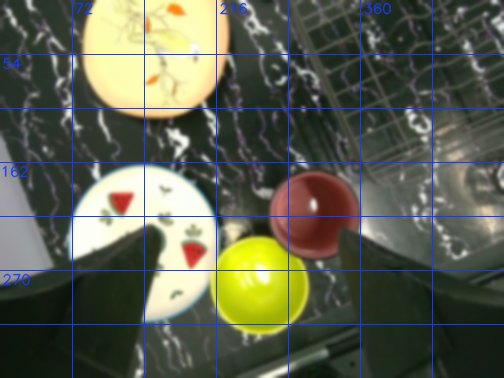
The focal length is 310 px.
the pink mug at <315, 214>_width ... 84 mm
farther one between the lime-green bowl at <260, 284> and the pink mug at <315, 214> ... The lime-green bowl
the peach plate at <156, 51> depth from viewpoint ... 415 mm
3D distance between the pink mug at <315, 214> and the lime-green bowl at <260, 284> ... 136 mm
